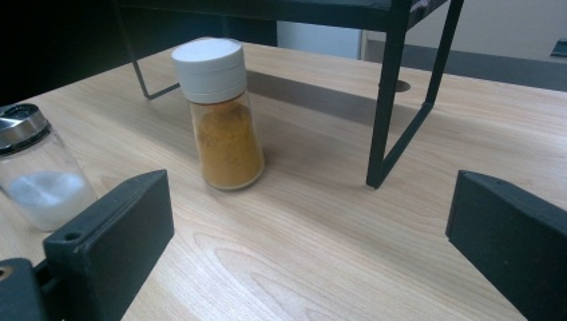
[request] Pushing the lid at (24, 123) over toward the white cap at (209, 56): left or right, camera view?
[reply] Right.
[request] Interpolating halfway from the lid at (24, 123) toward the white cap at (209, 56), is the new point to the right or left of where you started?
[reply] Right.
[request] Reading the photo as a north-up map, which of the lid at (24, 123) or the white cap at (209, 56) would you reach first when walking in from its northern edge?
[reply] The white cap.
